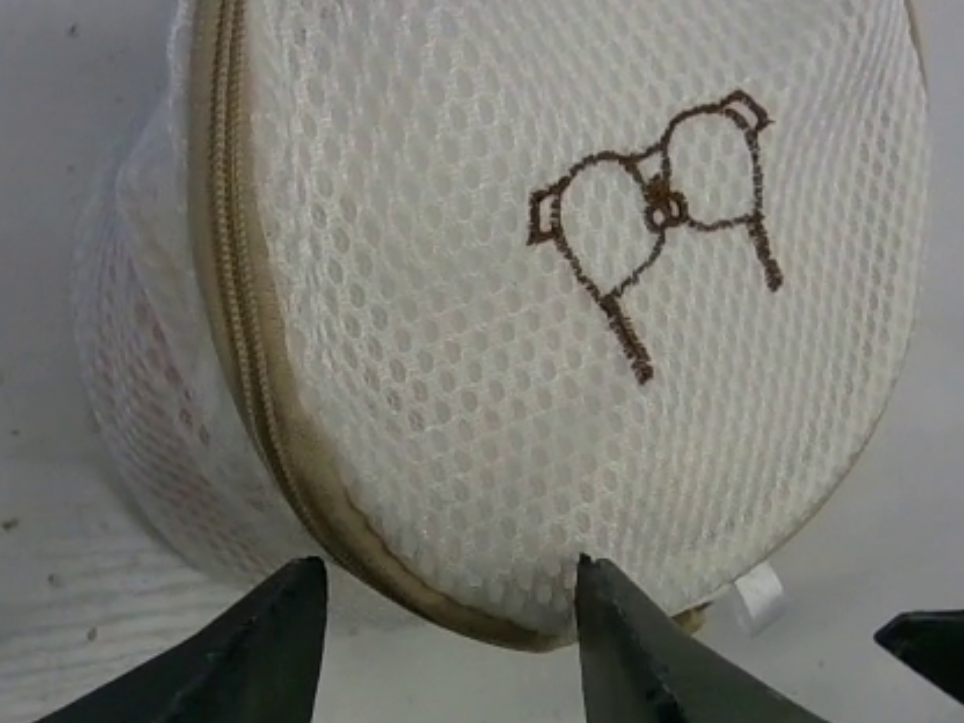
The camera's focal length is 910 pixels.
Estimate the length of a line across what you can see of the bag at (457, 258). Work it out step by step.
Actual size: about 18.3 cm
Opposite edges: (79, 258), (921, 258)
Apparent size = 921 - 79 = 842 px
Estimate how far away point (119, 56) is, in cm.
20.7
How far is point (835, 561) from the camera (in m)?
0.416
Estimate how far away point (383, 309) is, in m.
0.127
